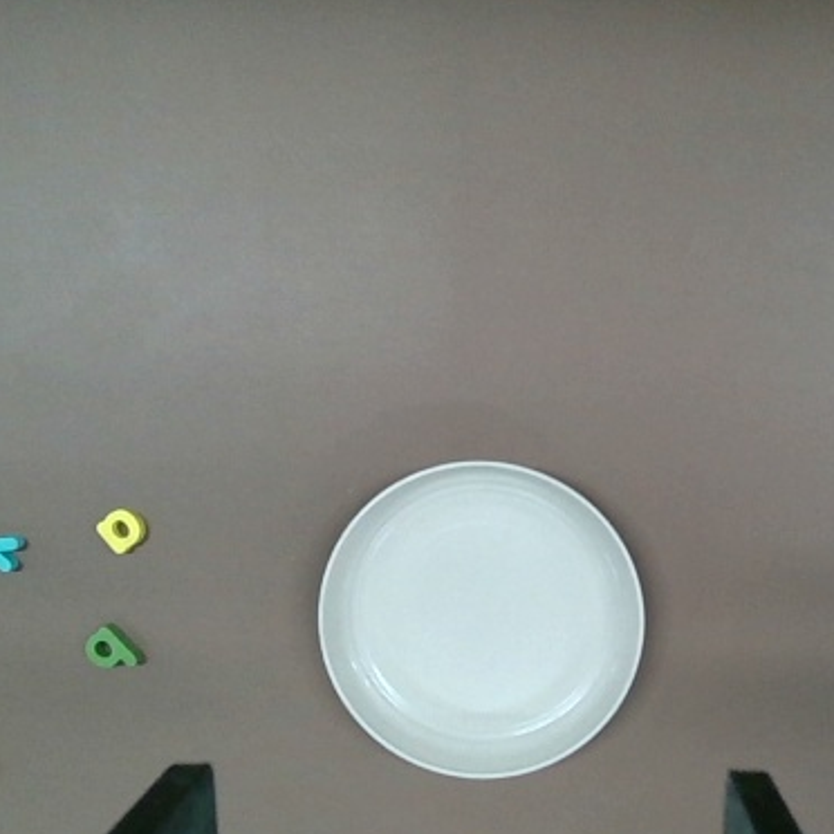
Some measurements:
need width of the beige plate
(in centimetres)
19.9 cm
